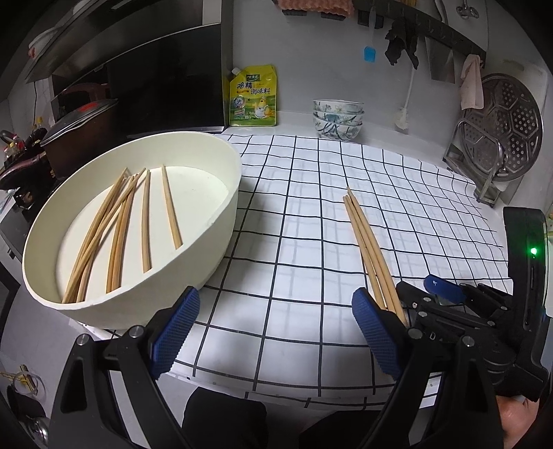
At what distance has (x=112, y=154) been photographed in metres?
0.248

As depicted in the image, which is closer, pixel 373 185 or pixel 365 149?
pixel 373 185

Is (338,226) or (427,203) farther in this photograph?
(427,203)

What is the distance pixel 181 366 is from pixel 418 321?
0.176m

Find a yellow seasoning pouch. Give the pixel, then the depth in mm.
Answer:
(254,96), 473 mm

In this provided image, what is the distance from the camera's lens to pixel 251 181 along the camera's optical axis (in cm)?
31.5

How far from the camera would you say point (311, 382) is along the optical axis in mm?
128

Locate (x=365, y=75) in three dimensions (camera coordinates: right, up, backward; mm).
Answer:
(231, 404, -400)

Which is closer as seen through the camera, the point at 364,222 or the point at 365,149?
the point at 364,222

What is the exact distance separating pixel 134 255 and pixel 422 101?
2.333ft

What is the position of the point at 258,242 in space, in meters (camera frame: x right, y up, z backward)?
(-0.019, -0.012, -0.232)

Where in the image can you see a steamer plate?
(500, 137)

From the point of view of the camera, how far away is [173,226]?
0.670ft

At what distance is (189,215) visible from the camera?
22.5cm

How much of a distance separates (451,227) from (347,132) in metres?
0.285

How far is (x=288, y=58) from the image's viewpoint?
406 mm

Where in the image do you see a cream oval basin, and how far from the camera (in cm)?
(221, 162), 25.4 cm

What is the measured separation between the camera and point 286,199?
0.288m

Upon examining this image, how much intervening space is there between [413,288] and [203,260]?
7.14 inches

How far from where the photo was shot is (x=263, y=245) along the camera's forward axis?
229 millimetres

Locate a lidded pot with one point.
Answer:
(80,124)
